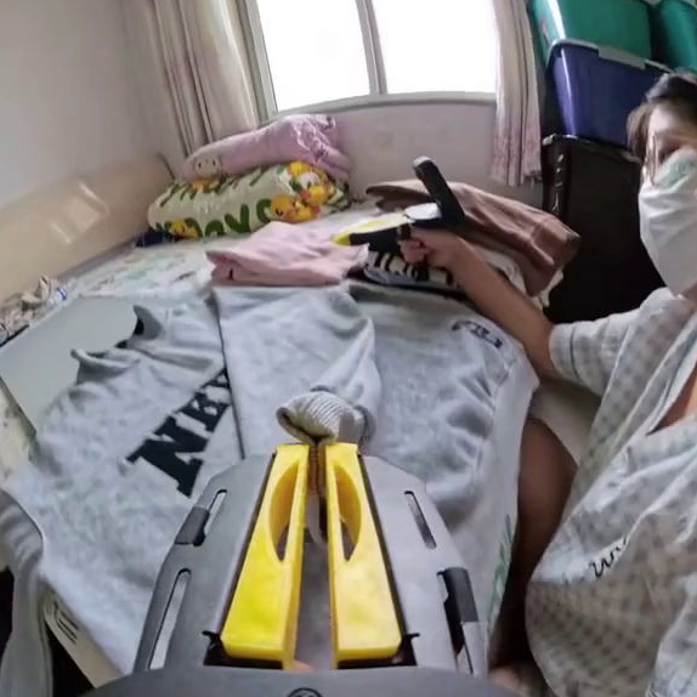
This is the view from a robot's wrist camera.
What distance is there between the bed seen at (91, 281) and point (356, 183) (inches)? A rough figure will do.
73 in.
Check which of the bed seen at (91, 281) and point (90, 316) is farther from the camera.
The bed seen at (91, 281).
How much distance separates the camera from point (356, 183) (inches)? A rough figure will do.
93 in.
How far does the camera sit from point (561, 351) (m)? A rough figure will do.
0.61 m.
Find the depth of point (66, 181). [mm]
1968 mm.
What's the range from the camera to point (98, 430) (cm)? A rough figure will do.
50 cm.
